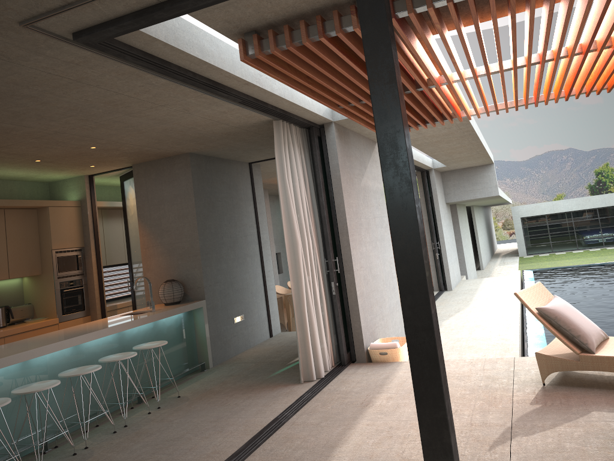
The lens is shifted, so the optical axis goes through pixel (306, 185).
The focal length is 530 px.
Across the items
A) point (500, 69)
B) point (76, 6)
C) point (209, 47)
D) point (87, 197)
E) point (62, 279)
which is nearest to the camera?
point (76, 6)

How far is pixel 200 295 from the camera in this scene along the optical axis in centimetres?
727

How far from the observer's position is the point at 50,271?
7.51 m

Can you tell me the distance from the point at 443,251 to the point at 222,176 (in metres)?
7.93

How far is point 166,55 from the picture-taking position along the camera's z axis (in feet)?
12.3

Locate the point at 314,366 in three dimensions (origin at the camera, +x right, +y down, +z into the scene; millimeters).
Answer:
(83, 1999, 5876)

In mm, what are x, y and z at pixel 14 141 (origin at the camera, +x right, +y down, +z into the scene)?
(-3075, -463, 5574)

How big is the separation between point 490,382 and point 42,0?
4.77m

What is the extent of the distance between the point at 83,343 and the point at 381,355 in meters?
3.34

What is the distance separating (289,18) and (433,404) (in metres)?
2.39

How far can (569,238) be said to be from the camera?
93.6ft

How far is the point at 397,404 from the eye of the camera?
4.73m

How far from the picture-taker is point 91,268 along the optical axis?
26.3ft

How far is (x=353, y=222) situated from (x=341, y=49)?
3.47 m

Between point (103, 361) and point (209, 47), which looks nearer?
point (209, 47)

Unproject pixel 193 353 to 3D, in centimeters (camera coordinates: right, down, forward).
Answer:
(-151, 223, 709)

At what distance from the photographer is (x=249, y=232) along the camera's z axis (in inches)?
343

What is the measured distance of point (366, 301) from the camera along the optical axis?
266 inches

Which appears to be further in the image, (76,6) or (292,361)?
(292,361)

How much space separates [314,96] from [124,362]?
3663mm

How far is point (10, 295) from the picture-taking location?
7.48m

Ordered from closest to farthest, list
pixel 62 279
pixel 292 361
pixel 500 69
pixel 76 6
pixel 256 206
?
pixel 76 6, pixel 500 69, pixel 292 361, pixel 62 279, pixel 256 206
